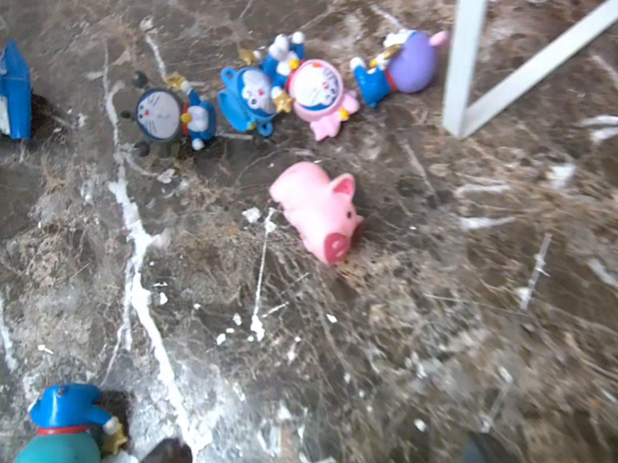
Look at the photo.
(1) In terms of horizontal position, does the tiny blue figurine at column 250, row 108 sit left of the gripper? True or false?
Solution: true
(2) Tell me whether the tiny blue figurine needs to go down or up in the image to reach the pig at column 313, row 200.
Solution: down
